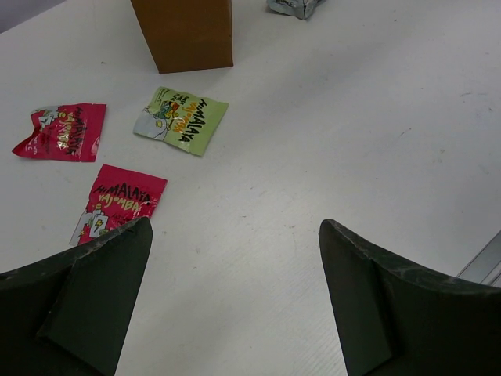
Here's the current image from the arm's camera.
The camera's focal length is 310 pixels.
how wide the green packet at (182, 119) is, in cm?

Roughly 10.1 cm.

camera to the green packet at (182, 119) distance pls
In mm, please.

Roughly 410 mm.

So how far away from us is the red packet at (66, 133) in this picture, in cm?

Roughly 40.9 cm.

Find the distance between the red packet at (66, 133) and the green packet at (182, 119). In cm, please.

Roughly 15.6 cm.

